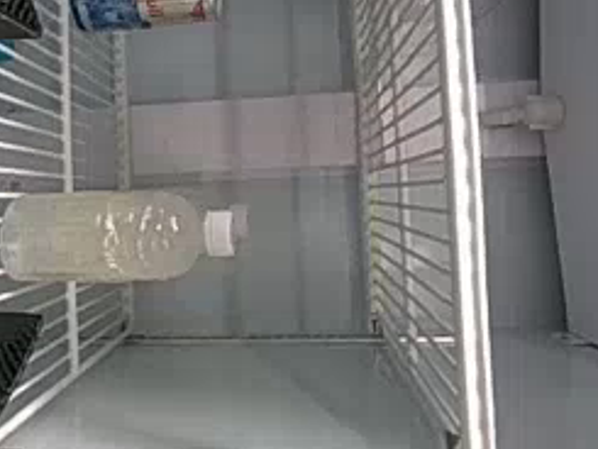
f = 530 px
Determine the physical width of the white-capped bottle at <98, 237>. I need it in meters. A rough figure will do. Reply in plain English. To grasp the white-capped bottle at <98, 237>, the gripper must open about 0.05 meters.
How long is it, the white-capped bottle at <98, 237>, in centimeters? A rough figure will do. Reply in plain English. The estimate for the length of the white-capped bottle at <98, 237> is 16 centimeters.
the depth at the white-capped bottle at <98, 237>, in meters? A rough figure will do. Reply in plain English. Measured from the camera, the white-capped bottle at <98, 237> is 0.33 meters away.
